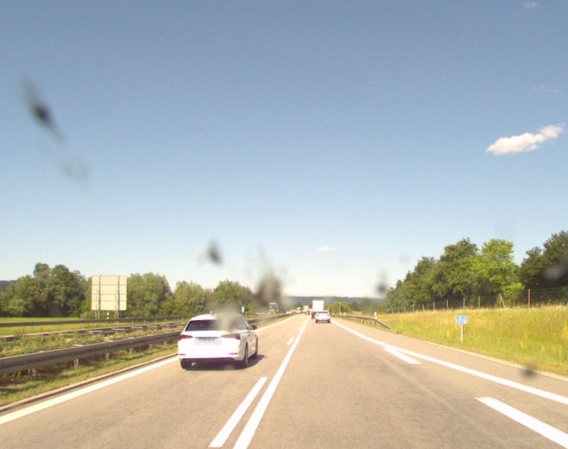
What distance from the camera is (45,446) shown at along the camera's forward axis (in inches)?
231

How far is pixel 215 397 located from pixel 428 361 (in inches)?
316

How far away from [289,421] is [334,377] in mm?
4823

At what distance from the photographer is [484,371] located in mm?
12085

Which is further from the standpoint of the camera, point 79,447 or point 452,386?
point 452,386

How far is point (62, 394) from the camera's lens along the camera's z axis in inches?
387

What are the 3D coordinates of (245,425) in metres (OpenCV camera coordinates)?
(-0.51, 2.62, 6.66)

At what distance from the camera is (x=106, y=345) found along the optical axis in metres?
13.8

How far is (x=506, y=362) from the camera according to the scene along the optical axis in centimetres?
1425

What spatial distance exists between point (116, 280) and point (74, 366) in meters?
47.2

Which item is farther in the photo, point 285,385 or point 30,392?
point 285,385

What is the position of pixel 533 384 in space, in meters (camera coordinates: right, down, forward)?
(4.91, 3.11, 9.94)

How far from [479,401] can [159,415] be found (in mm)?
5034

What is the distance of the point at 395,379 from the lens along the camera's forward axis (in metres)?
10.9

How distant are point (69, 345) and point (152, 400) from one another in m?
5.02

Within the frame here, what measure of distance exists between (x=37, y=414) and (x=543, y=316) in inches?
986

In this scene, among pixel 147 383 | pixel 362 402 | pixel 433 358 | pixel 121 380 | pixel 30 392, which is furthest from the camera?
pixel 433 358

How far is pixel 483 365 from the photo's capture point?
1345 cm

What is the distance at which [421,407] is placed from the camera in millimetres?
7737

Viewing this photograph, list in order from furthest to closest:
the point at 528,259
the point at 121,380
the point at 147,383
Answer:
the point at 528,259, the point at 121,380, the point at 147,383

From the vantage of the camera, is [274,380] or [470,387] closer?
[470,387]

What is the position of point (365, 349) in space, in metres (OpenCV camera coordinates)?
(3.08, 4.67, 19.34)

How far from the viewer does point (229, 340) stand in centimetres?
1161
